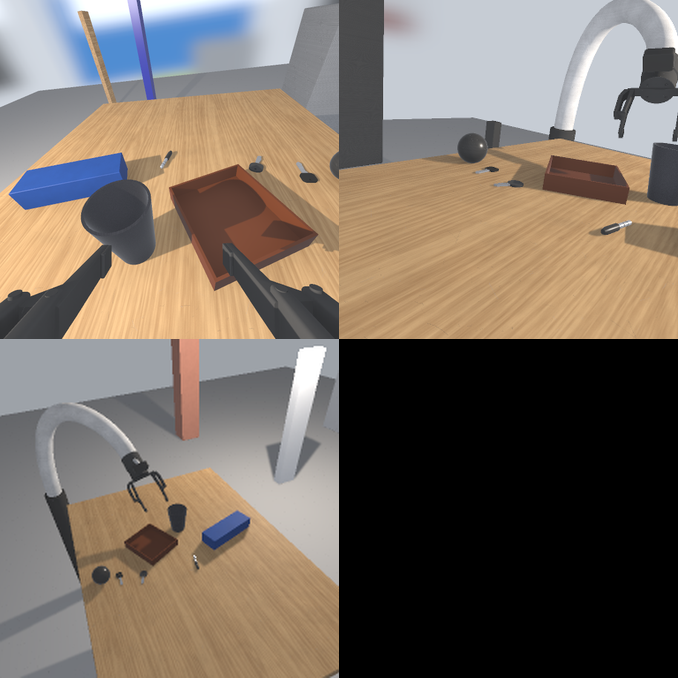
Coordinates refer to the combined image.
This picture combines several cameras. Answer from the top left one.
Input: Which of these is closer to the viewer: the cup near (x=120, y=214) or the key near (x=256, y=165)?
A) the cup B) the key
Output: A
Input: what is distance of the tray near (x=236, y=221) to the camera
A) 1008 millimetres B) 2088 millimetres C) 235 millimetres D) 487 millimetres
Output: C
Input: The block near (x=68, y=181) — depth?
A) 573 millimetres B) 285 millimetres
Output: B
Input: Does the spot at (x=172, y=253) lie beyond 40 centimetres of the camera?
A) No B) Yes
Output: A
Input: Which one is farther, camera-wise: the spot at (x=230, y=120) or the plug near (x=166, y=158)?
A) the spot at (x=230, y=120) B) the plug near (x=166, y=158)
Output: A
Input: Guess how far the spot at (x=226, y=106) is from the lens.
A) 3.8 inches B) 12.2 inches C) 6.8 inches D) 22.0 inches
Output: D
